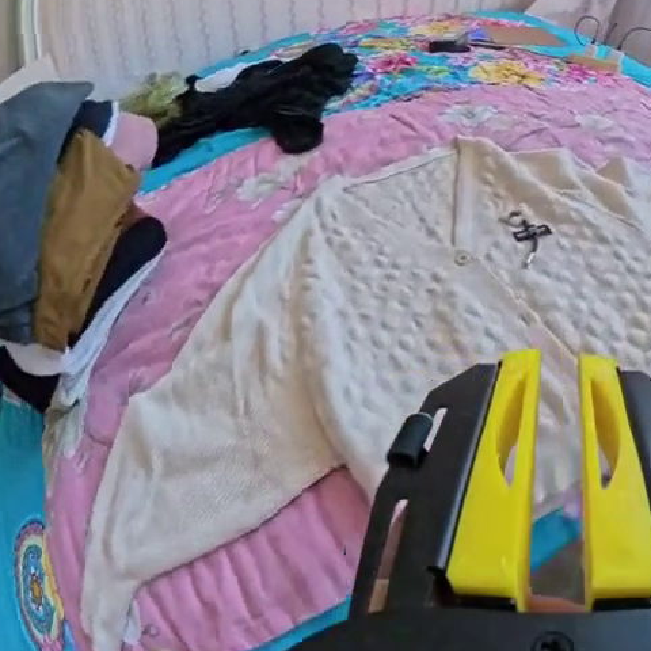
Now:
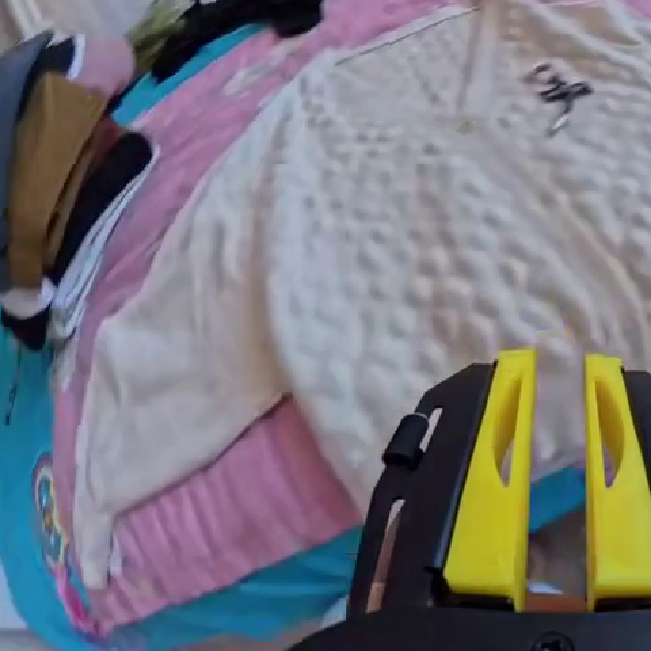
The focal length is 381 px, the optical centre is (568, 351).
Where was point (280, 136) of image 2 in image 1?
[304, 251]
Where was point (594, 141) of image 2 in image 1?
[555, 272]
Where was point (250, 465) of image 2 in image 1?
[298, 529]
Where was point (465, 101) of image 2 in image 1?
[457, 237]
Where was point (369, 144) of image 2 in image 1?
[385, 268]
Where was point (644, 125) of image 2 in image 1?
[588, 258]
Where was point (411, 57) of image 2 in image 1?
[408, 192]
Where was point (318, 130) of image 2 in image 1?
[337, 251]
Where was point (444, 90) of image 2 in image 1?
[438, 226]
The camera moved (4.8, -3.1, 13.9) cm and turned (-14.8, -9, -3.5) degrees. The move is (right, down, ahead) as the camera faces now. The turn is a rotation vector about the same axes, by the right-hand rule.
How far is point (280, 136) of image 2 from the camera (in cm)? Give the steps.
Same point in image 1: (304, 251)
Lens distortion: too large to triangulate
Estimated depth ≈ 36.0 cm
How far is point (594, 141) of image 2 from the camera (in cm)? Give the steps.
Same point in image 1: (555, 272)
Lens distortion: too large to triangulate
Estimated depth ≈ 36.7 cm
